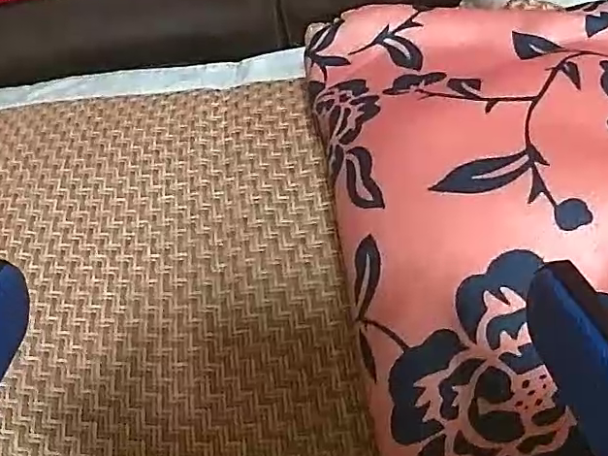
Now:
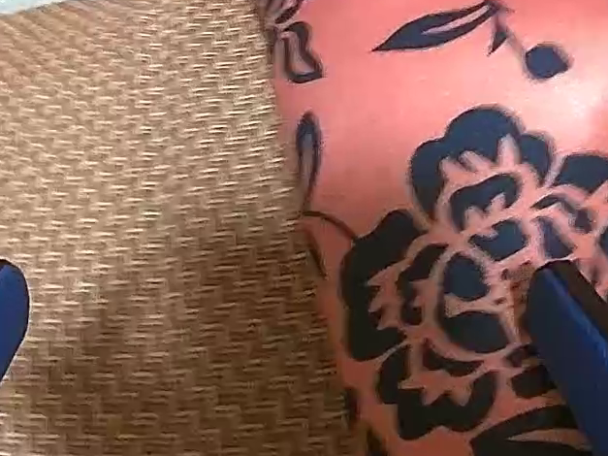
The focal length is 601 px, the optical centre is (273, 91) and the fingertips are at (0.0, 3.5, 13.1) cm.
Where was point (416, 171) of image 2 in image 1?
[461, 299]
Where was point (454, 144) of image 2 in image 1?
[493, 279]
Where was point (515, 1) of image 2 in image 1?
[551, 152]
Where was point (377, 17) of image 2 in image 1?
[432, 155]
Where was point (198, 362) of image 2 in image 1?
[250, 437]
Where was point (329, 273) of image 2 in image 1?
[380, 372]
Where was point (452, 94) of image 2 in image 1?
[494, 237]
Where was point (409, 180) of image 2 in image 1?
[455, 306]
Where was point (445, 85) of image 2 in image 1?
[489, 228]
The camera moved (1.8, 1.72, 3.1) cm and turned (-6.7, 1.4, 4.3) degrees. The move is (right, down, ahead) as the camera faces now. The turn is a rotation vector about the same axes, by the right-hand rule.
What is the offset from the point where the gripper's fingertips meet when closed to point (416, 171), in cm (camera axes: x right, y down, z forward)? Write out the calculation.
Match in image 1: (461, 299)
Lens distortion: too large to triangulate
Depth by eye ≈ 14.0 cm
Right of the camera = (x − centre x) × depth ÷ focal length = (416 − 273) × 14.0 ÷ 601 = 3.3 cm
Down from the camera = (y − centre y) × depth ÷ focal length = (171 − 91) × 14.0 ÷ 601 = 1.9 cm
Offset = (right, down, depth) − fingertips = (3.3, 1.9, 14.0) − (0.0, 3.5, 13.1) = (3.3, -1.6, 0.9) cm
Between the fingers? maybe
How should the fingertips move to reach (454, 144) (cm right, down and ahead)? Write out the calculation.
Match in image 1: (493, 279)
Lens distortion: too large to triangulate
Depth by eye ≈ 13.9 cm
Right of the camera = (x − centre x) × depth ÷ focal length = (454 − 273) × 13.9 ÷ 601 = 4.2 cm
Down from the camera = (y − centre y) × depth ÷ focal length = (144 − 91) × 13.9 ÷ 601 = 1.2 cm
Offset = (right, down, depth) − fingertips = (4.2, 1.2, 13.9) − (0.0, 3.5, 13.1) = (4.2, -2.3, 0.8) cm
Between the fingers? no
